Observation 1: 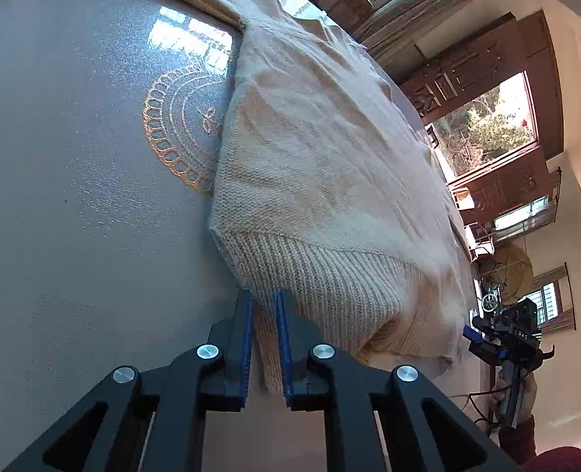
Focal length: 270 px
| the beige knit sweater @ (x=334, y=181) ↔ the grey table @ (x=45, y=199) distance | 18 cm |
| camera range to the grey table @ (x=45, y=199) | 7 cm |
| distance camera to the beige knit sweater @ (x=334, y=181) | 19 cm |
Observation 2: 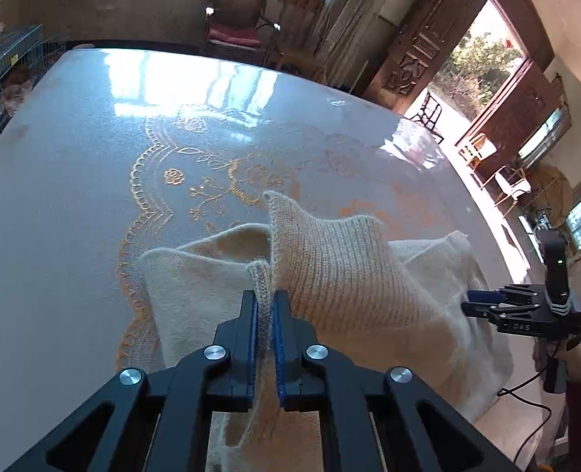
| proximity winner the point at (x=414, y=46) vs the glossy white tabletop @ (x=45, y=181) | the glossy white tabletop @ (x=45, y=181) |
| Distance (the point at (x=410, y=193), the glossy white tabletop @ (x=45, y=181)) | 54 cm |
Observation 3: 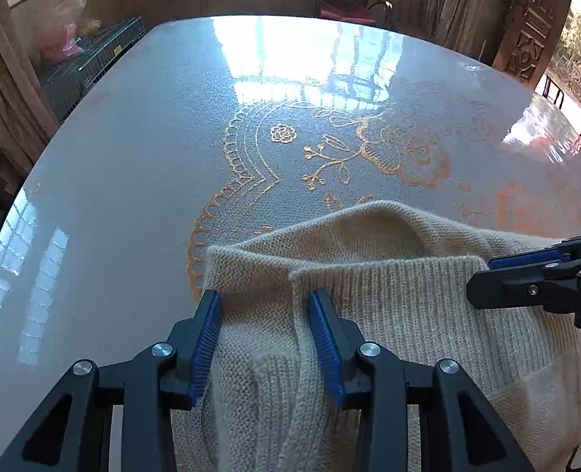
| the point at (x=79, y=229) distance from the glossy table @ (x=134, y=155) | 8 cm |
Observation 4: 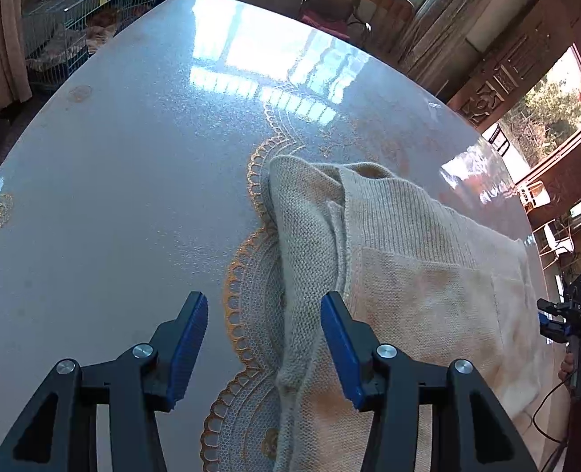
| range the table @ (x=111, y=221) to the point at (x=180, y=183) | 5 cm |
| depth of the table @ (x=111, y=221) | 14 cm |
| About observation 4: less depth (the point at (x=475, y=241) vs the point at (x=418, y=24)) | the point at (x=475, y=241) |
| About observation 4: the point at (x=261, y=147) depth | 22 cm |
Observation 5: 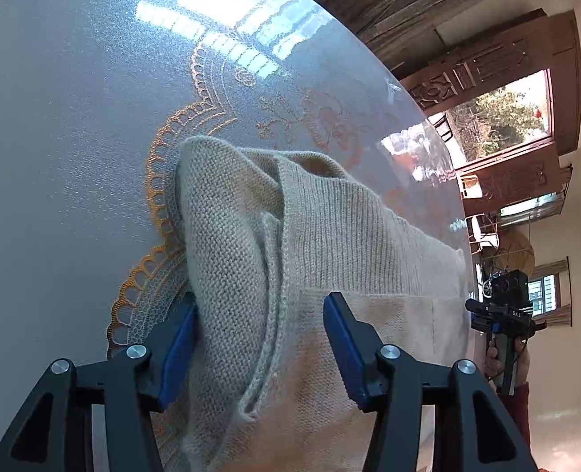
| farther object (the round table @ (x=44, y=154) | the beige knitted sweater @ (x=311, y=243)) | the beige knitted sweater |
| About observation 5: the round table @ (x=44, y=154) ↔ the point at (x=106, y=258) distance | 6 cm |
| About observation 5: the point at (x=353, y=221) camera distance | 17 cm |
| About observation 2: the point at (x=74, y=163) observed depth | 22 cm |
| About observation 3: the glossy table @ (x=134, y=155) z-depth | 19 cm |
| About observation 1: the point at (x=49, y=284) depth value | 6 cm |
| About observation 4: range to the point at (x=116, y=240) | 14 cm |
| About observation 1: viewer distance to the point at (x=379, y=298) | 14 cm |
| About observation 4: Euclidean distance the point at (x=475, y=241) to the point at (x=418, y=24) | 241 cm |
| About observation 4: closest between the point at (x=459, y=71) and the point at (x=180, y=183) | the point at (x=180, y=183) |
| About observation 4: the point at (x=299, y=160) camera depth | 19 cm |
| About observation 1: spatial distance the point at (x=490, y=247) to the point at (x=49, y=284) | 459 cm |
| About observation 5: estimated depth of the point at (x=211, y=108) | 15 cm |
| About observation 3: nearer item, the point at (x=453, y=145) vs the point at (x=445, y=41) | the point at (x=453, y=145) |
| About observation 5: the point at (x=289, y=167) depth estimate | 16 cm |
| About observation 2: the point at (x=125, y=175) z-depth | 24 cm |
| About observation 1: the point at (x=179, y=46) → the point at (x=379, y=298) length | 21 cm |
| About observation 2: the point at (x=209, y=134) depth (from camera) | 32 cm |
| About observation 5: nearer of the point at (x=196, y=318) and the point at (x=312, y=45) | the point at (x=196, y=318) |
